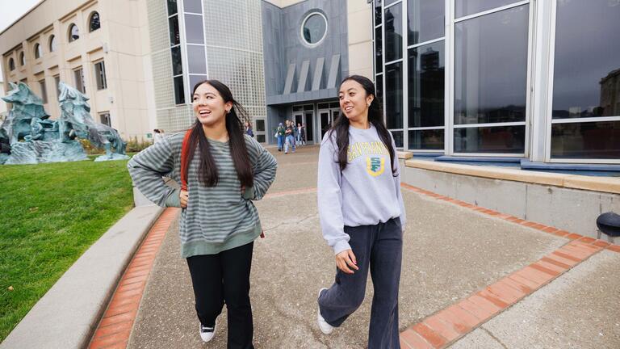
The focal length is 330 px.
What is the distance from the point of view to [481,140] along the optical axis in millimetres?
7211

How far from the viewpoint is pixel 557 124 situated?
5.79 metres

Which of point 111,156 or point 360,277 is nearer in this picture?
point 360,277

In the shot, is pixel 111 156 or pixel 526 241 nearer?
pixel 526 241

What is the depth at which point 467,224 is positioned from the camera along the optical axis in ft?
15.6

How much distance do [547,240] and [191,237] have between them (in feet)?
13.8

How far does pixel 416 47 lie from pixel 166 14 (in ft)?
59.9

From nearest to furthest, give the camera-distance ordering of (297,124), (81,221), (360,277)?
(360,277), (81,221), (297,124)

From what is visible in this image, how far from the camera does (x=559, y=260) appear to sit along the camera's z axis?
3473 mm

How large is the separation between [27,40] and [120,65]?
16.8 metres

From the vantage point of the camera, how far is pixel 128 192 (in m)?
7.06

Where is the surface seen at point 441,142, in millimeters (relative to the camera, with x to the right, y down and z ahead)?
(3259, -787, 8062)

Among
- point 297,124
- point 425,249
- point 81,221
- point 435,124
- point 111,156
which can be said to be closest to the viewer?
point 425,249

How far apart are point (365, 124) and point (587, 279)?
2.77 meters

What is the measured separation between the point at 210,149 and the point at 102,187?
21.4 ft

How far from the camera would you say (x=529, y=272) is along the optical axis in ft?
10.6

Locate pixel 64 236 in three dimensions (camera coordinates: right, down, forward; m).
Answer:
(-3.41, 0.86, 4.55)

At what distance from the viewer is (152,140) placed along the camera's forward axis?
21.9 metres

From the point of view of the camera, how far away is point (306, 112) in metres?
23.6

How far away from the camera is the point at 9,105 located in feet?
103

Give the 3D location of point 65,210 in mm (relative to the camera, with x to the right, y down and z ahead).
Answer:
(-4253, 626, 5688)

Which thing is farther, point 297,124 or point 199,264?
point 297,124

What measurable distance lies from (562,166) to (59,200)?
29.7 ft
